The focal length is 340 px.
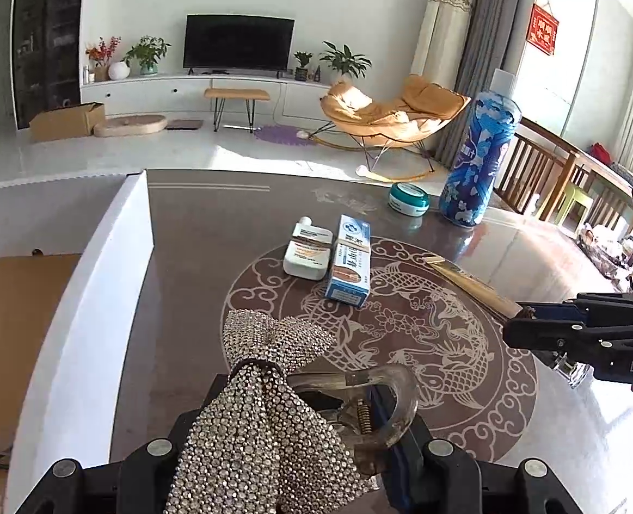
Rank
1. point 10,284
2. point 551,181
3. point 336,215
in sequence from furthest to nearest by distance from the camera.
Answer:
point 551,181 > point 336,215 > point 10,284

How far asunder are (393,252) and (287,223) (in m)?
0.153

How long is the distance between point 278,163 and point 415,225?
5.286 ft

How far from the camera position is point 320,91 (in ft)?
8.718

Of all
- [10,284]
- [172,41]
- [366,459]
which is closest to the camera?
[366,459]

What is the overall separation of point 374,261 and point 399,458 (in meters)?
0.367

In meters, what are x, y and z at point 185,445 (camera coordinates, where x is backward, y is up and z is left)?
(-0.068, -0.045, 0.032)

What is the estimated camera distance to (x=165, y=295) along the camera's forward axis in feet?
1.050

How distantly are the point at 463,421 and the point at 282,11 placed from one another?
307.8cm

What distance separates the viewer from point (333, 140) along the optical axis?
7.737ft

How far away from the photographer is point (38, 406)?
110mm

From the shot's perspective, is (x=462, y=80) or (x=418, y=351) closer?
(x=418, y=351)

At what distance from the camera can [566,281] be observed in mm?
528

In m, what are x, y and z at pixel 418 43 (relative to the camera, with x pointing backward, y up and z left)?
(-2.452, 1.912, -0.912)

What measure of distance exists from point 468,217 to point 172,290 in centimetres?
49.4

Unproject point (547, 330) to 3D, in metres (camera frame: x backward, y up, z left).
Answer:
(-0.153, -0.037, -0.130)

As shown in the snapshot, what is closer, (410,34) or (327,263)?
(327,263)

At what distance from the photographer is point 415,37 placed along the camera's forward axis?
2534 millimetres

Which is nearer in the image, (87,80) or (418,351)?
(418,351)

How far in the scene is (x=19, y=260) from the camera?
0.310 m

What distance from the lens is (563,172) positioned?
1.776 meters

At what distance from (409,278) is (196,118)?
8.977ft

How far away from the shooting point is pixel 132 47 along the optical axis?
2223mm
